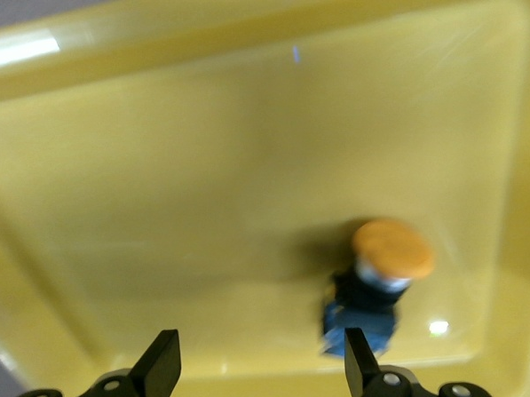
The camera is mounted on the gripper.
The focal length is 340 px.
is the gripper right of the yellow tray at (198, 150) Yep
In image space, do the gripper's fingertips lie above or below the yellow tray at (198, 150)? Below
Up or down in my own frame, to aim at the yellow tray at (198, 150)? Up
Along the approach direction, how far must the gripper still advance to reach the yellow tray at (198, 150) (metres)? ~0.014 metres
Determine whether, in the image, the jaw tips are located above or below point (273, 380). Above
